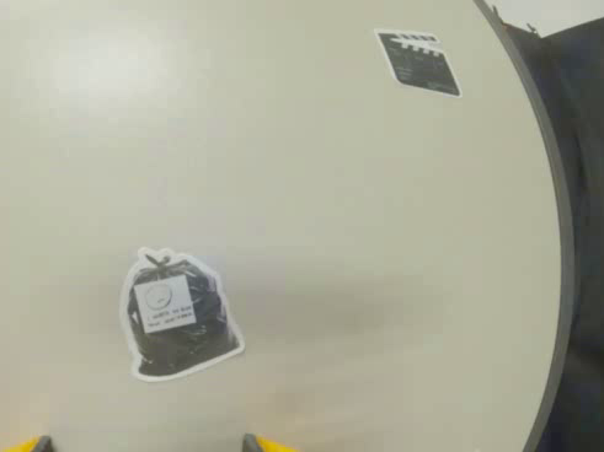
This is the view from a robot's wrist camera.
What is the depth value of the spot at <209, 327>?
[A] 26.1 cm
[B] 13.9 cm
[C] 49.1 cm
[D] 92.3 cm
B
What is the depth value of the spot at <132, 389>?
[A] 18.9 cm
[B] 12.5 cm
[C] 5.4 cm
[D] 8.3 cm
B
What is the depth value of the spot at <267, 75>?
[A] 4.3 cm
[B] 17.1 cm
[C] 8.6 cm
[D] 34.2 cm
B
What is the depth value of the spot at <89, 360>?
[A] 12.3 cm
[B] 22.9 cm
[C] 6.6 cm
A
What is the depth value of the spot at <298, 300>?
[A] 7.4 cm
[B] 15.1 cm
B
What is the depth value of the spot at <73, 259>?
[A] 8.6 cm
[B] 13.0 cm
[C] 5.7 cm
B
